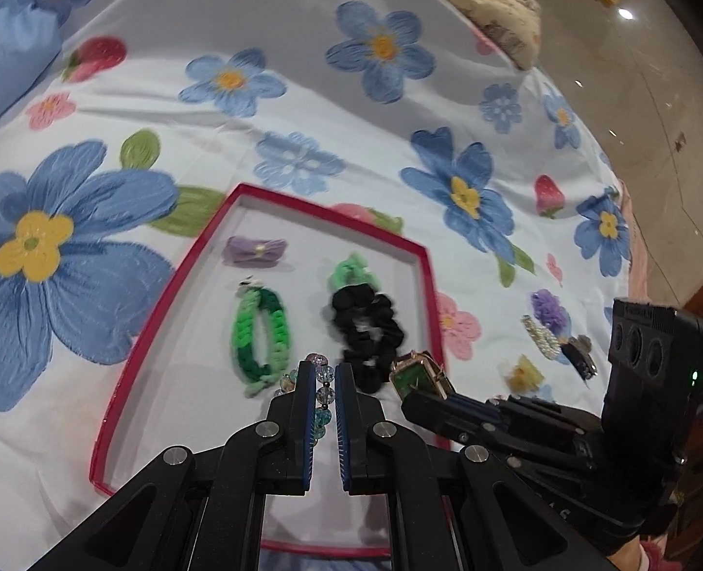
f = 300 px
Does pixel [303, 398] appear deeper in the image than pixel [172, 452]? Yes or no?

yes

please estimate depth for pixel [307, 530]
[cm]

about 13.5 cm

Checking: how far is pixel [172, 452] from pixel [449, 161]? [cm]

about 56.9 cm

From the camera, how far is pixel [447, 297]? [cm]

about 33.0 cm

Compared with pixel [448, 151], is pixel [379, 51] closer to the camera? Yes or no?

yes

How far from the camera would you say pixel [449, 161] is? [cm]

about 50.2 cm

Roughly how far is pixel [307, 530] from pixel [303, 398] in the actual scene? [cm]

about 12.1 cm

